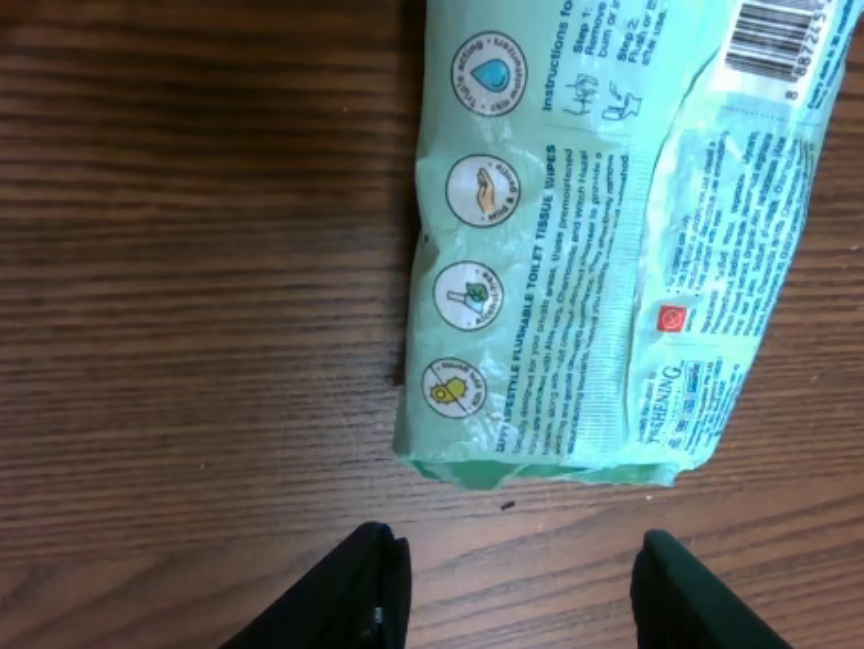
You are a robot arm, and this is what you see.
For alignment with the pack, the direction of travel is right.
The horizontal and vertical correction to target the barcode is 47 mm to the right and 74 mm up.
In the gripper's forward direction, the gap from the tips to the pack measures 39 mm.
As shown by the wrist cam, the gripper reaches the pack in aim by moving up.
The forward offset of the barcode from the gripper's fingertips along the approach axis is 44 mm.
